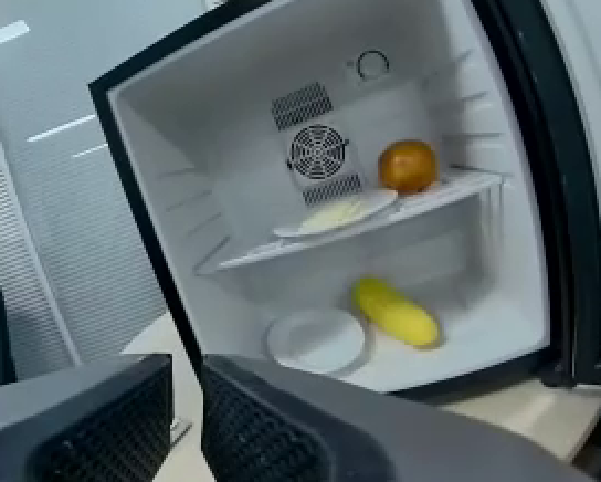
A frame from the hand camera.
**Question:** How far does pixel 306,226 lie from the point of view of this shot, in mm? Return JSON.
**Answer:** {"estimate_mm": 392}

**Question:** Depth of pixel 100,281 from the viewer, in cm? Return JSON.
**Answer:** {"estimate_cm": 116.8}

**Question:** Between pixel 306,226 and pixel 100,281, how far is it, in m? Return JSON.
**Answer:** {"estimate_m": 1.122}

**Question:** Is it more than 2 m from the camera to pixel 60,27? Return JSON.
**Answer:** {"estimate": false}

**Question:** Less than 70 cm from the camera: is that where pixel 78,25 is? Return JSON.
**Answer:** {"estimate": false}

